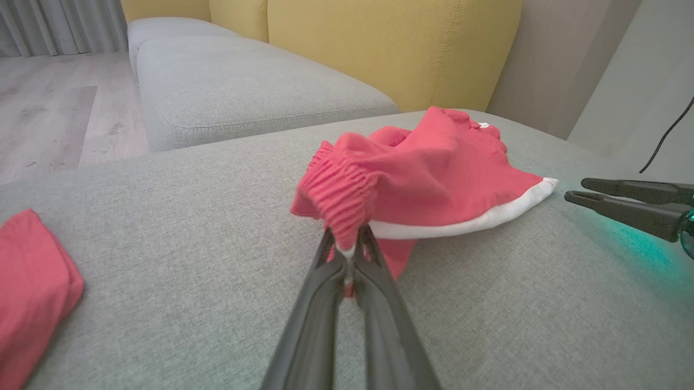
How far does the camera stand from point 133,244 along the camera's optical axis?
6.47 inches

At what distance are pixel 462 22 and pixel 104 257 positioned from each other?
2.462 ft

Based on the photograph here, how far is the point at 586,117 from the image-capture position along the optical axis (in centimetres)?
84.0

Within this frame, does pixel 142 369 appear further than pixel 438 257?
No

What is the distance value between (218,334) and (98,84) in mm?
2252

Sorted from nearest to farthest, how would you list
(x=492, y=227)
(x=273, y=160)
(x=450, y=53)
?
(x=492, y=227) → (x=273, y=160) → (x=450, y=53)

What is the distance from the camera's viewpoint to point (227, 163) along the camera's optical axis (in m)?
0.255

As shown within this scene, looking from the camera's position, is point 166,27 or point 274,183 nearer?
point 274,183

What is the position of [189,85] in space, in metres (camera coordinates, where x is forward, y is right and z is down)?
(0.543, -0.330, -0.255)

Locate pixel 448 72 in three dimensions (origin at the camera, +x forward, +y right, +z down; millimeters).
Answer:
(654, 252, -338)

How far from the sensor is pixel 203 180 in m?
0.227

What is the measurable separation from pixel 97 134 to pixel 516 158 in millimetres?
1493

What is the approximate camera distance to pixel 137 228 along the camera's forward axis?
0.175 m

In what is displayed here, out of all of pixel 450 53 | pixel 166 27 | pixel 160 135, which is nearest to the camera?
pixel 160 135

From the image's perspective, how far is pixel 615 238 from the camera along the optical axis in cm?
23.8

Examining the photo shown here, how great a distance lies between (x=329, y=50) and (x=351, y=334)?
1.029m

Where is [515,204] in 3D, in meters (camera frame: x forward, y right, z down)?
(0.236, 0.152, -0.003)

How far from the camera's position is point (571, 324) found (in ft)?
0.521

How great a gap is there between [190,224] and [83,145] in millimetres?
1248

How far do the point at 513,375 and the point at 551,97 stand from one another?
85.5cm

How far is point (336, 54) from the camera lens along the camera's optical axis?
36.09 inches

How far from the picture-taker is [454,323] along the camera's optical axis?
0.148m

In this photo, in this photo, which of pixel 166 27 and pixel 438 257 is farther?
pixel 166 27
